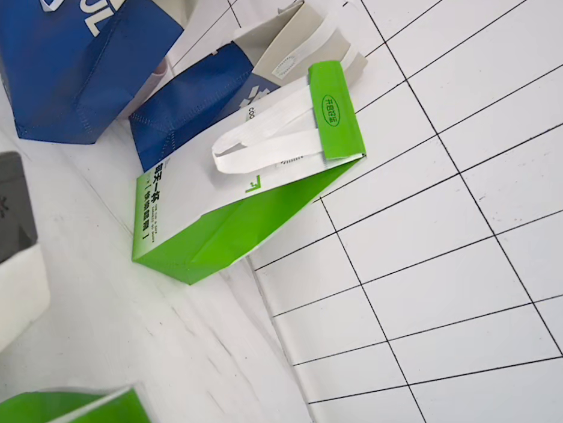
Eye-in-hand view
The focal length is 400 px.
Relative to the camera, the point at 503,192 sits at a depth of 57.7 centimeters.
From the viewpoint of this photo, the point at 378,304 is 63.4 centimeters away.
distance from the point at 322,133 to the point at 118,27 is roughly 20.8 centimeters
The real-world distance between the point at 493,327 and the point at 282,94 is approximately 36.9 centimeters.
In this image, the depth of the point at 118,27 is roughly 35.6 centimeters.
